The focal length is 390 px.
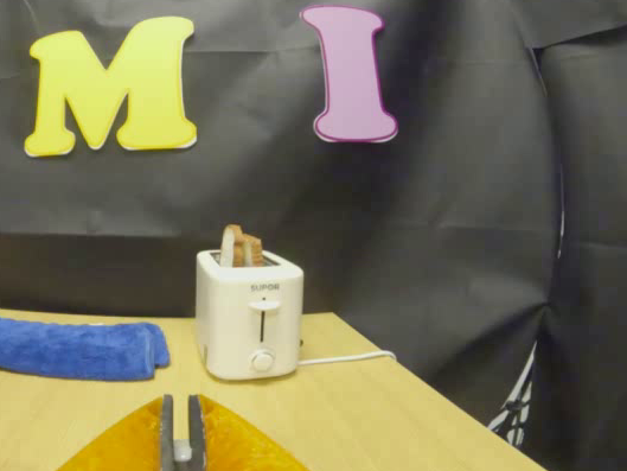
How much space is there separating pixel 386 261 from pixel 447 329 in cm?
20.2

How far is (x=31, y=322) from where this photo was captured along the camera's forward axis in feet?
1.876

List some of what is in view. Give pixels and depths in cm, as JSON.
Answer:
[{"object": "white toaster", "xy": [250, 328], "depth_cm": 47.5}, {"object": "blue towel", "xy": [52, 348], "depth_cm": 48.4}]

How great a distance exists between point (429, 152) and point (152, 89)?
53.8 centimetres

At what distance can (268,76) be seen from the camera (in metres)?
0.679

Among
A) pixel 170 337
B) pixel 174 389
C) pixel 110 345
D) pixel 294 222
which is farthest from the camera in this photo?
pixel 294 222

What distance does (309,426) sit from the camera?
385mm

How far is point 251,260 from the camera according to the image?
0.549 meters

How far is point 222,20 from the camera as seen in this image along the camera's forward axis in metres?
0.663

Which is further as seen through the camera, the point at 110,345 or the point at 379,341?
the point at 379,341

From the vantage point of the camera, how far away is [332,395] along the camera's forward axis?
18.12 inches

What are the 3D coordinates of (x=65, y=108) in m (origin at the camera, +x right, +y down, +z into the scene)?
(-0.469, -0.306, 0.633)

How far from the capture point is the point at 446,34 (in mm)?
684

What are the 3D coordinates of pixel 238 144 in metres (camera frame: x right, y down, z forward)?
(-0.127, -0.189, 0.685)

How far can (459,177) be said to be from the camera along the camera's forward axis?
0.714 m

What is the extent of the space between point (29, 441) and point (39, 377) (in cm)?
16.5

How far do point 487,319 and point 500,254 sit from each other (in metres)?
0.144

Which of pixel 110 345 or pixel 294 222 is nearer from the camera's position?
pixel 110 345
